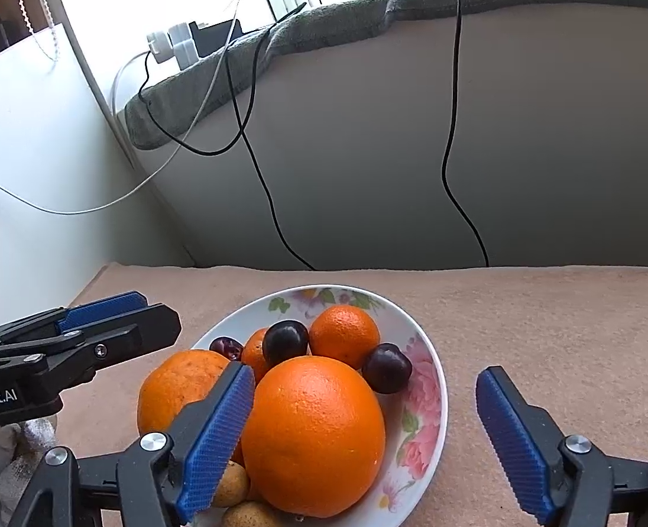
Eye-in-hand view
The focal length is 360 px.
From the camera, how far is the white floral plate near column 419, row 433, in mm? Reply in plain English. The z-distance from the camera to the white floral plate near column 419, row 433 is 147 mm.
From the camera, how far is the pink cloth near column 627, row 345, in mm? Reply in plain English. The z-distance from the camera to the pink cloth near column 627, row 345 is 151 mm.
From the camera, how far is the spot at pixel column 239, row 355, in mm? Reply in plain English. The z-distance from the camera to the spot at pixel column 239, row 355 is 217 mm.
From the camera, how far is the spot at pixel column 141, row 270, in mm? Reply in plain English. The z-distance from the camera to the spot at pixel column 141, row 270 is 438 mm.
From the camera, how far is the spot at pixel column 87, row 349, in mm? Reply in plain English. The z-distance from the camera to the spot at pixel column 87, row 349 is 116 mm.
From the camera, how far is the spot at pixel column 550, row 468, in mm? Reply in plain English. The z-distance from the camera to the spot at pixel column 550, row 468 is 58 mm.
